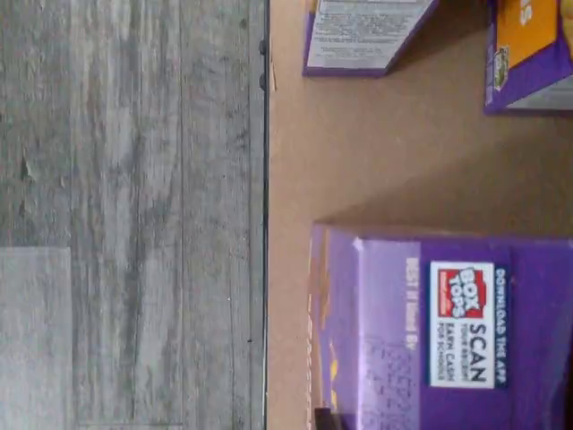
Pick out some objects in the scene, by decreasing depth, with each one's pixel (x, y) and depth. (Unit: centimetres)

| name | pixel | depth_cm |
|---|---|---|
| purple cardboard box | [529, 66] | 25.2 |
| purple cardboard box | [344, 38] | 23.8 |
| purple cardboard box | [406, 332] | 10.9 |

